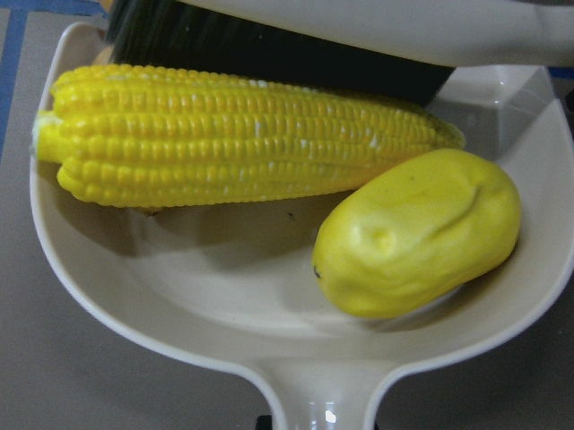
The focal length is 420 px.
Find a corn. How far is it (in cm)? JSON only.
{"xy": [148, 136], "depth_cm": 14.1}
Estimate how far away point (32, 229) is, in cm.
22.1
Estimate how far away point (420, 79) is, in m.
0.186
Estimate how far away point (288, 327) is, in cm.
19.6
